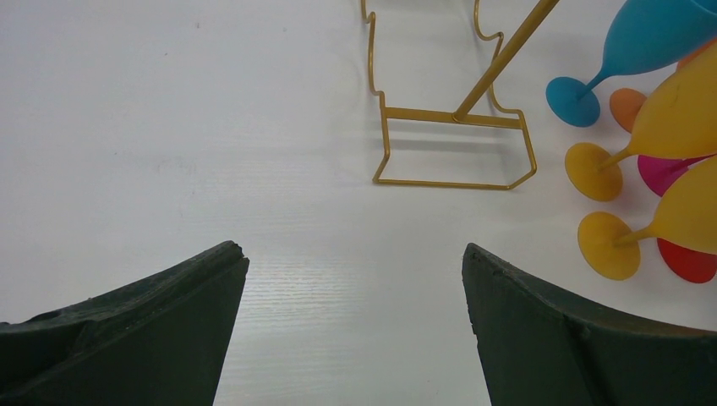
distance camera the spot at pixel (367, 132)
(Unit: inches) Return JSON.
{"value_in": 15.0}
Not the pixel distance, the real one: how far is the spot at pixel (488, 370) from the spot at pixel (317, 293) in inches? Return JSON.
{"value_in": 8.5}
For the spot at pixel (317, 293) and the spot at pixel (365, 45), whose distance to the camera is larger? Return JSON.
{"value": "spot at pixel (365, 45)"}
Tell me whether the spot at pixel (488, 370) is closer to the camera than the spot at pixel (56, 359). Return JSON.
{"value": false}
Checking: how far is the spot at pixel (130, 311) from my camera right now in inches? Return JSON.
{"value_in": 3.1}
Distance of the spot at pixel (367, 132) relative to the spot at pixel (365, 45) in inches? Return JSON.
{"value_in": 4.6}
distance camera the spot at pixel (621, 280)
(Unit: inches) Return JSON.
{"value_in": 14.9}
